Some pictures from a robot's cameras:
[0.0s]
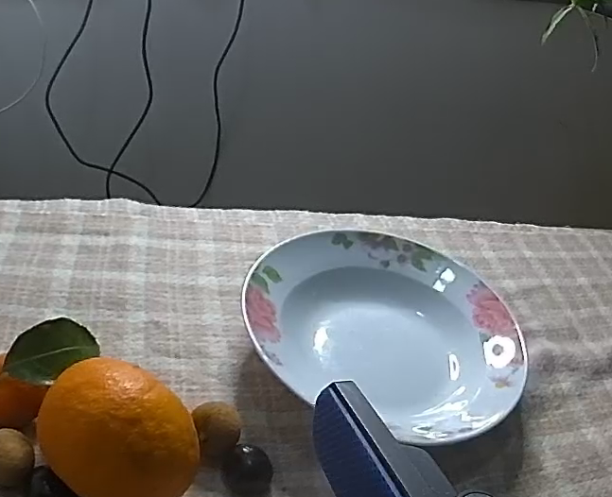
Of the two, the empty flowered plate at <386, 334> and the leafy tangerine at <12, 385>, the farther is the empty flowered plate.
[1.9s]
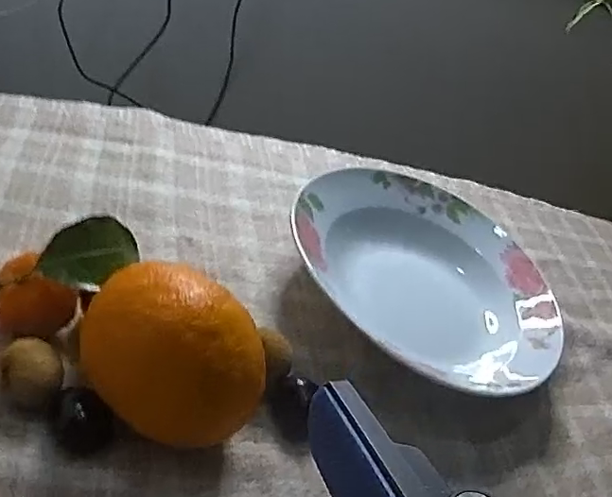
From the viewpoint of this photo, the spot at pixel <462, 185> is 20 inches away.
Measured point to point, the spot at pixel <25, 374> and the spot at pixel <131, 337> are 2 inches apart.
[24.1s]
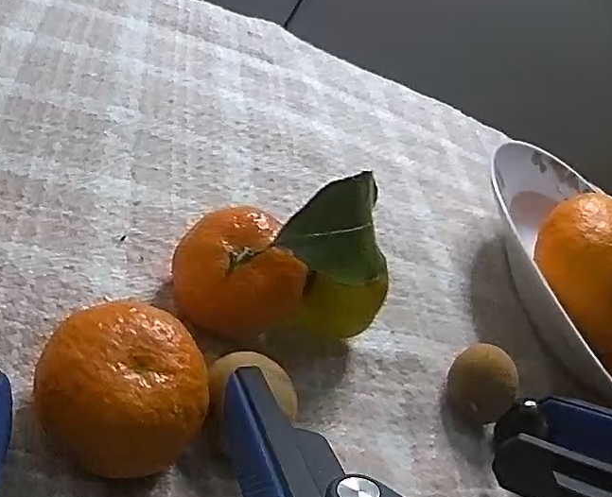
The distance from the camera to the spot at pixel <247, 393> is 4 inches.
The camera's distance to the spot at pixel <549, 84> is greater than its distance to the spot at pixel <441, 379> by 21 inches.
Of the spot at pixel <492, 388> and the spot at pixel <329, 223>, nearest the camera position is the spot at pixel <329, 223>.
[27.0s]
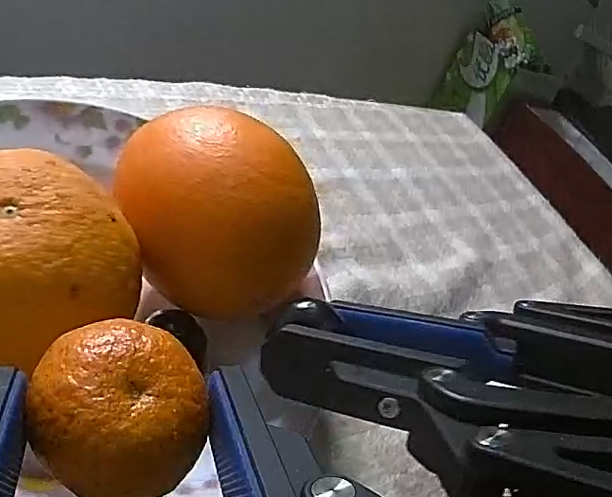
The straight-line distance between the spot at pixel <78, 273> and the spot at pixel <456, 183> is 13 inches.
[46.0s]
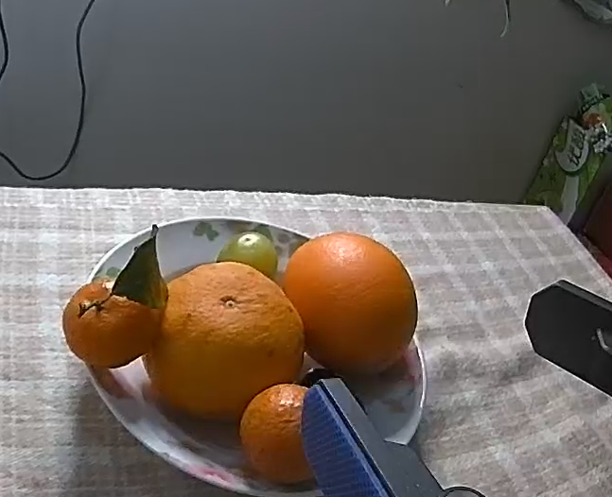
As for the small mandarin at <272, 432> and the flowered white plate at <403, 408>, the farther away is the flowered white plate.
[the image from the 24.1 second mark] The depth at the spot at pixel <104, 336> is 4 inches.
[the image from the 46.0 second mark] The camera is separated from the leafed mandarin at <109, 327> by 8 inches.
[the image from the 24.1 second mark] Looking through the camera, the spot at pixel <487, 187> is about 13 inches away.
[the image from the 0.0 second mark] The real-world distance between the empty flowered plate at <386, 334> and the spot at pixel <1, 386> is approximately 9 inches.
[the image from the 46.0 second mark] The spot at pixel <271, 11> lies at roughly 25 inches from the camera.
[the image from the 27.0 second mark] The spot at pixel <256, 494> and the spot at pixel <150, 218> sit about 4 inches from each other.
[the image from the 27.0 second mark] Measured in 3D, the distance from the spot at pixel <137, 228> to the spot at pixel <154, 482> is 3 inches.
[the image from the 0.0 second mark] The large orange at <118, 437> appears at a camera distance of 8 inches.
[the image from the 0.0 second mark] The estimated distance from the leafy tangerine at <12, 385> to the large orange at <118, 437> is 3 inches.
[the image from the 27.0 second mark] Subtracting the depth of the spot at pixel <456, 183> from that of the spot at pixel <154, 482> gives -12 inches.
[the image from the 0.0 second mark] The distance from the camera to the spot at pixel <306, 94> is 28 inches.
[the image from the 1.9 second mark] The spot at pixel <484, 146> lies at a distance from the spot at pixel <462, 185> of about 15 inches.
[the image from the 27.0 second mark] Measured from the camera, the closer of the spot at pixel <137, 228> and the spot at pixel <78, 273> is the spot at pixel <78, 273>.
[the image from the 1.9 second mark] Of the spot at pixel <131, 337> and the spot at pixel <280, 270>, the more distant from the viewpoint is the spot at pixel <280, 270>.
